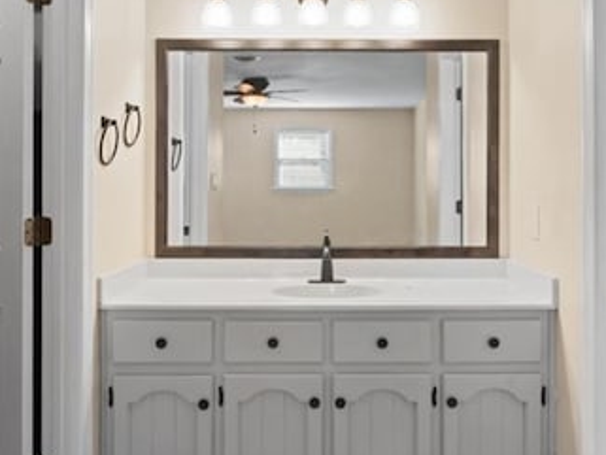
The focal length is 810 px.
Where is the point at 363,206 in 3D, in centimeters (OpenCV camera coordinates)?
(24, -8, 321)

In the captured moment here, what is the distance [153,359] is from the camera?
266 cm

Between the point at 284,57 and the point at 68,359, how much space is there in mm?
1452

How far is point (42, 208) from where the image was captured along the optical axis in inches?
95.7

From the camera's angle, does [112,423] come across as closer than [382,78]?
Yes

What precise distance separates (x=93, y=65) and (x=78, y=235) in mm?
523

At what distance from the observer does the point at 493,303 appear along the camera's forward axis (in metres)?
2.65

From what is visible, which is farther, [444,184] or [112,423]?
[444,184]

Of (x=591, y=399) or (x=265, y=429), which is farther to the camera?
(x=265, y=429)

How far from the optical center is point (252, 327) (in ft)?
8.68

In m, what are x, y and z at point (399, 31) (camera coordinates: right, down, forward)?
(0.38, -0.78, 3.17)

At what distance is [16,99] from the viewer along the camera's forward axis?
2388 mm

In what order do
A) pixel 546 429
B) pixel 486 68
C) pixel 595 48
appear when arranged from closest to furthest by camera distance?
pixel 595 48, pixel 546 429, pixel 486 68

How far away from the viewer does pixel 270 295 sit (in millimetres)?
2863

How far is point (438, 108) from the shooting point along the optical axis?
318 centimetres

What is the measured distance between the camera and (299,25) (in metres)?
3.18

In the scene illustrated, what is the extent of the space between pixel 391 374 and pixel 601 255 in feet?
2.62

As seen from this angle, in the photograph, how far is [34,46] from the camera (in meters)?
2.44

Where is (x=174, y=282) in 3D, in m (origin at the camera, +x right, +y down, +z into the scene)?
(-0.49, 0.21, 3.14)

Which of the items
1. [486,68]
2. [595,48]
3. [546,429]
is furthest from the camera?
[486,68]

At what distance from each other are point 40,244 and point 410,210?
1440mm

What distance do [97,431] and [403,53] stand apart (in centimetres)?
180

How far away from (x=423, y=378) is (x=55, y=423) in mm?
1150
